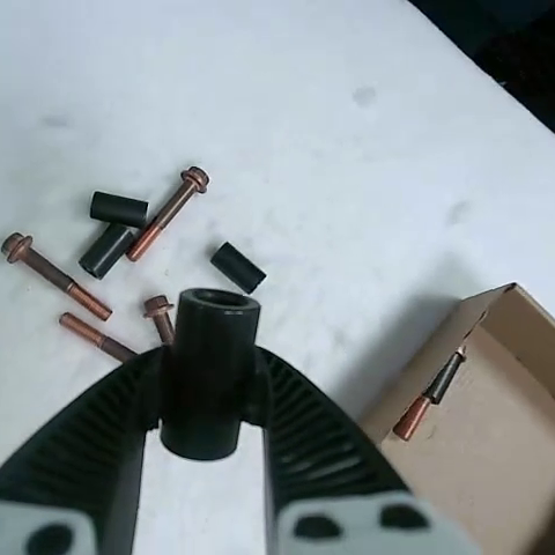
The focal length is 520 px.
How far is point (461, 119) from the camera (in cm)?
38.8
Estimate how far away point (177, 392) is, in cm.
11.6
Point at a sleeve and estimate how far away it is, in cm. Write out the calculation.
Location: (213, 348)
Endpoints: (162, 373), (266, 376)
Size in the image = sqrt((266 - 162)^2 + (376 - 373)^2) = 104 px
True size: about 2.4 cm
Depth = focal length * true size / size in the image = 520 * 2.4 / 104 = 12.0 cm
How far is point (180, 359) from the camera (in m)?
0.115
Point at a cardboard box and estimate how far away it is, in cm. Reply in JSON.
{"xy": [526, 445], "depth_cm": 34.0}
